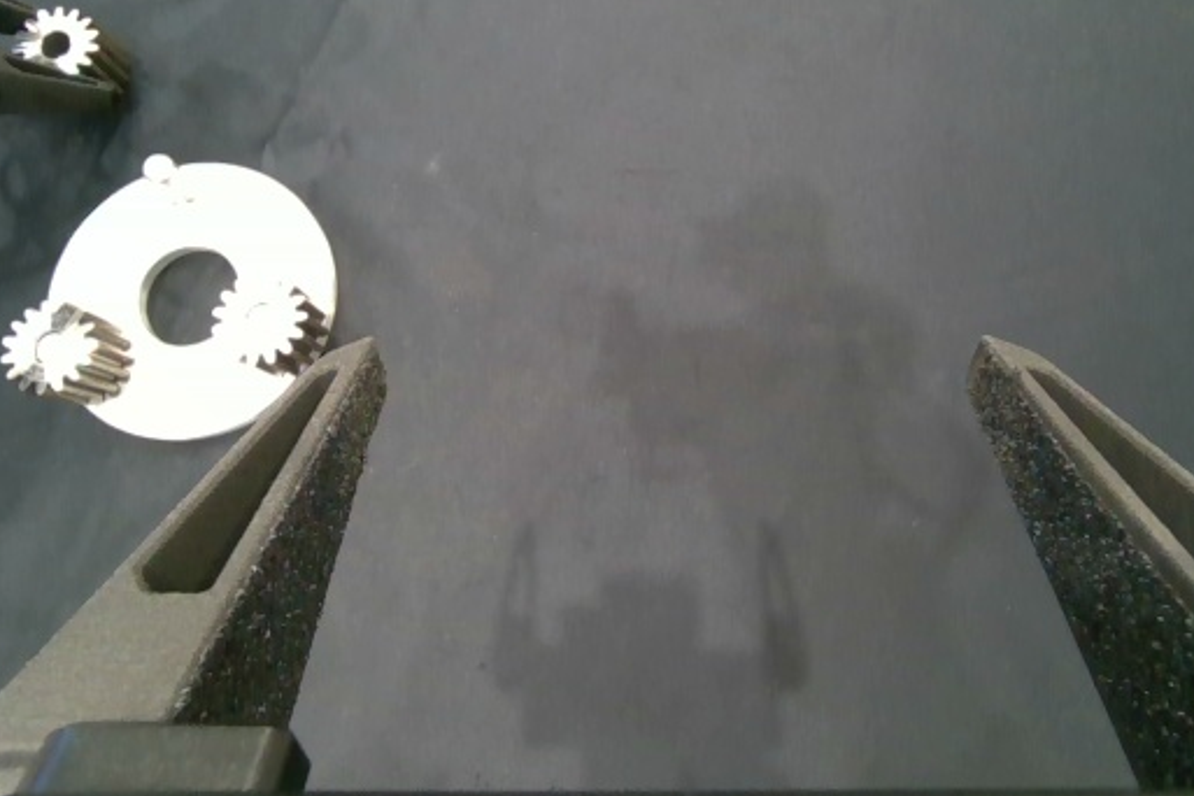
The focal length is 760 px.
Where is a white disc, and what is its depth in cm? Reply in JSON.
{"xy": [215, 208], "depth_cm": 37.0}
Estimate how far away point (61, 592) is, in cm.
34.1
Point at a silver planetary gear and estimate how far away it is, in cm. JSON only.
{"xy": [266, 317], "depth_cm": 32.9}
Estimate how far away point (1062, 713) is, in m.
0.318
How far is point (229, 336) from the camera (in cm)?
32.9
